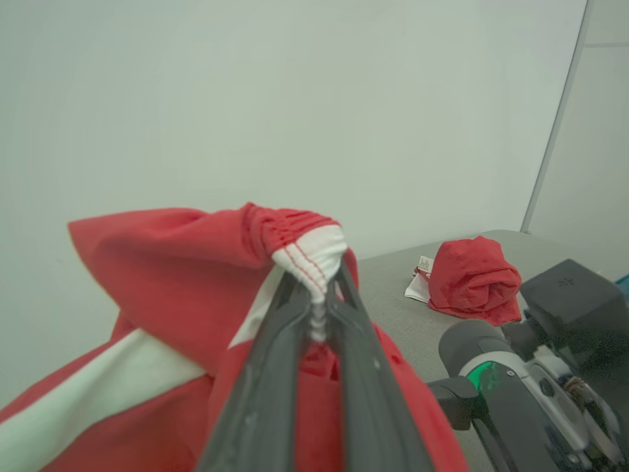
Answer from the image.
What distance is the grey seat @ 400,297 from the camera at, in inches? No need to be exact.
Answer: 25 in
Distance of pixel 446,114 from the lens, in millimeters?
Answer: 920 mm
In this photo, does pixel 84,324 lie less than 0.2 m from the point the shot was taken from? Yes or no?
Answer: no
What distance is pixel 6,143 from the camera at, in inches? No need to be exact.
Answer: 15 in
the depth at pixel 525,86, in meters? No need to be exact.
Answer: 1.09 m
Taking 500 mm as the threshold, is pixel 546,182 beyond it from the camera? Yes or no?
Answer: yes
